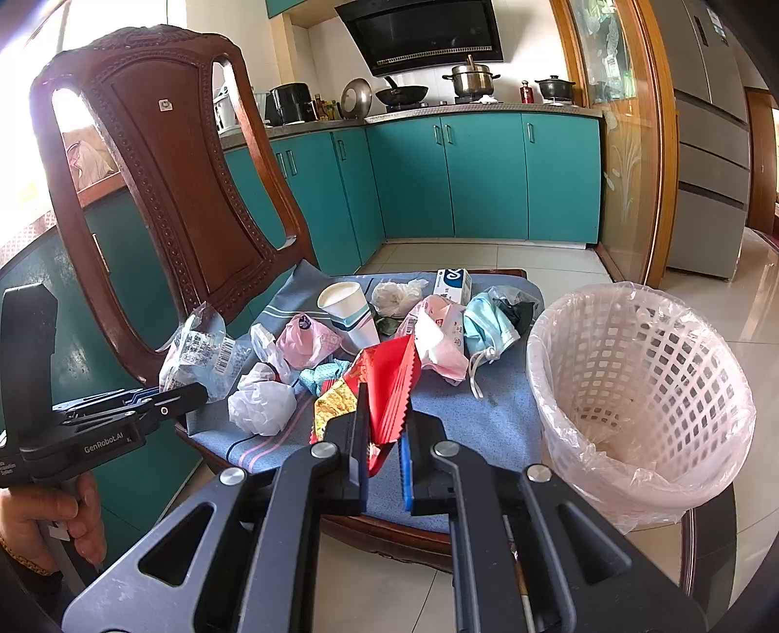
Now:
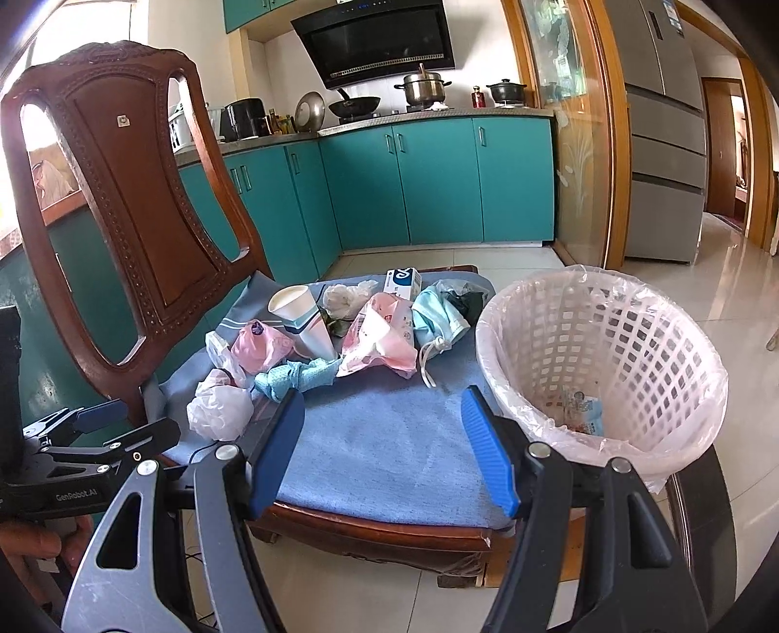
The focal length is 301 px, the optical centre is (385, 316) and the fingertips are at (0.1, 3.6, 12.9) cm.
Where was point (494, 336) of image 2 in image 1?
[544, 351]
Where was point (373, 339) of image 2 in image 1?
[426, 346]
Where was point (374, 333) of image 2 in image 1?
[426, 339]
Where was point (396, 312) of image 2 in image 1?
[447, 316]
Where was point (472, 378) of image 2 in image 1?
[518, 390]
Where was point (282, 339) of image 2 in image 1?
[330, 336]
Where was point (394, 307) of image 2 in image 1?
[445, 311]
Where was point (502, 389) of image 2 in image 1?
[549, 409]
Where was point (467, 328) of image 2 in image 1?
[517, 340]
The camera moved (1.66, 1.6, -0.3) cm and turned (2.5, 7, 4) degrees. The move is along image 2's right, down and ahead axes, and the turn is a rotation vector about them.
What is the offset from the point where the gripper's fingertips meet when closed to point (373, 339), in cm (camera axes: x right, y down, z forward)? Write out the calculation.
Match in image 1: (426, 346)
Lens distortion: small
With the camera's turn undone = (426, 346) rotated by (-2.5, -7, -4) degrees = (392, 357)
Parallax in x = 392 - 373 = 19 px
Pixels from centre = 392 - 385 = 7 px
Depth = (focal length * move right - pixels from centre * move ahead) / parallax = (301 * 1.66 - 7 * (-0.3)) / 19 = (499.66 - (-2.1)) / 19 = 501.76 / 19 = 26.4 cm
Right of the camera = (x - centre x) * depth / focal length = (373 - 385) * 26.4 / 301 = -1.1 cm
Down from the camera = (y - centre y) * depth / focal length = (339 - 316) * 26.4 / 301 = 2.0 cm
From the fingertips = (right, down, depth) - fingertips = (-1.1, 2.0, 26.4) - (0.1, 3.6, 12.9) = (-1.2, -1.6, 13.5) cm
Between the fingers? no
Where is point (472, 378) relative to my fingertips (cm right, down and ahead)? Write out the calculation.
Match in image 1: (518, 390)
Lens distortion: too large to triangulate
Depth ≈ 27.9 cm
Right of the camera ≈ 8.4 cm
Down from the camera ≈ 6.0 cm
From the fingertips = (right, down, depth) - fingertips = (8.4, 6.0, 27.9) - (0.1, 3.6, 12.9) = (8.3, 2.4, 15.0) cm
Between the fingers? no
